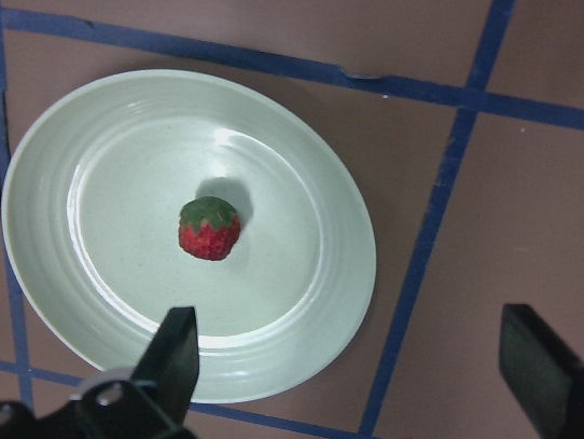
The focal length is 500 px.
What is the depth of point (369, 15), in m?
0.227
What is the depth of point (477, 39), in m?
0.226
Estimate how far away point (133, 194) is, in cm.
27.2
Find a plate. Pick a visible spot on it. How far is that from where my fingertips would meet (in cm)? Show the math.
Where the fingertips would meet: pixel (347, 316), depth ≈ 15.9 cm
Plate: pixel (105, 170), depth ≈ 26.6 cm
Ahead = object depth - fingertip depth = 26.6 - 15.9 = 10.7 cm
Right of the fingertips ≈ -12.0 cm
Down from the fingertips ≈ -5.1 cm
Straight-line distance = √(ahead² + right² + down²) = √(10.7² + (-12.0)² + (-5.1)²) = 16.9 cm
